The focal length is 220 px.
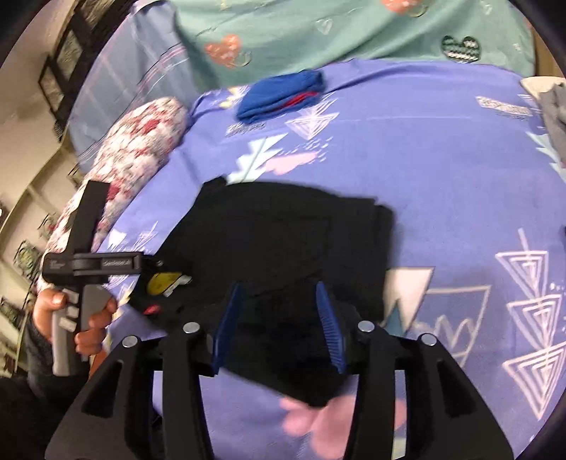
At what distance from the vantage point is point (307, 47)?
0.463 meters

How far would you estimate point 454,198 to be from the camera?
7.18 inches

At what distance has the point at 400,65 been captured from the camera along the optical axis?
1.134ft

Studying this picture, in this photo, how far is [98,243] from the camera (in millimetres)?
449

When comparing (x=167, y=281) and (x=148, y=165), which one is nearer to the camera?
(x=167, y=281)

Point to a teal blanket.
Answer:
[318,28]

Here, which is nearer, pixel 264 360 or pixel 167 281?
pixel 264 360

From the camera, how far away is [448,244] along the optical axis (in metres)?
0.159

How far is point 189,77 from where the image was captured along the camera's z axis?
0.574 metres

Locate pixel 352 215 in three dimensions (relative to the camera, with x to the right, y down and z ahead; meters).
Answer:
(0.060, -0.013, 0.173)

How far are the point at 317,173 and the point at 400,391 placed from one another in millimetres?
274

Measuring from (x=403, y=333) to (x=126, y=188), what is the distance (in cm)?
69.9

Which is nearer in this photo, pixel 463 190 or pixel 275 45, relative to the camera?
pixel 463 190

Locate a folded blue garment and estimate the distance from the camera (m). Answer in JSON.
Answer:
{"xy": [279, 95], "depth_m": 0.413}

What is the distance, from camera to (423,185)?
21.0 cm

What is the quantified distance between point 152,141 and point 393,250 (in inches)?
28.34

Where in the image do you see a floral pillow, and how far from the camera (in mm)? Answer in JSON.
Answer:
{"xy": [134, 159], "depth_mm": 539}

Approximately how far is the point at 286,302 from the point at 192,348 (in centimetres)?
9.3

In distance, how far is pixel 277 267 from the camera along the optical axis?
0.568 feet

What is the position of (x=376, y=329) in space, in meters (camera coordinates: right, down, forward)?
(0.038, 0.038, 0.073)
